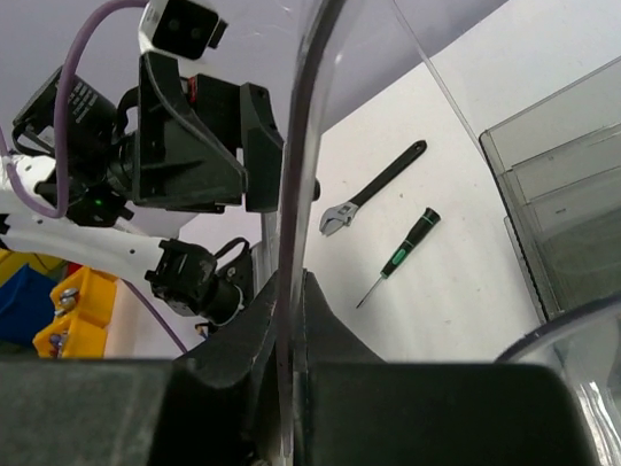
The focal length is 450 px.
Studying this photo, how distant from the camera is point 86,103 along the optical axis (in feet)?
1.108

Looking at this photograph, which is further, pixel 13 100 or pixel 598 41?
pixel 13 100

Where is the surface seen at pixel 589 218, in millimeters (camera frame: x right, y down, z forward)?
(255, -13, 404)

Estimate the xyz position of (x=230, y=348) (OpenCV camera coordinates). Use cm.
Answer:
(-1.5, 2.1, 8.3)

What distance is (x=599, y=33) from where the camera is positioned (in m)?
0.535

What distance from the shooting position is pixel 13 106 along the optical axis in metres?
0.736

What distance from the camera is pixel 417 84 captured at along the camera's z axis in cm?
71.4

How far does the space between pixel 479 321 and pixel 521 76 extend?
1.122 feet

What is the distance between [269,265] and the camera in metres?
0.696

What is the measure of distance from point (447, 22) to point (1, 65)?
0.711 m

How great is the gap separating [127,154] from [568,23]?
57.0cm

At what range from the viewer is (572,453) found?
1.19 inches

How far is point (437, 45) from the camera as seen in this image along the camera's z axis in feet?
2.471

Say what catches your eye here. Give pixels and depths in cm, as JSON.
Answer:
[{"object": "wrench", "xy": [373, 192], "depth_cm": 63.4}, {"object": "drawers", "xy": [590, 188], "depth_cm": 40.9}]

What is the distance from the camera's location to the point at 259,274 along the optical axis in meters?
0.697

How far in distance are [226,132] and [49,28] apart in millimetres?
515

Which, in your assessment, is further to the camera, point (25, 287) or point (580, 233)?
point (25, 287)
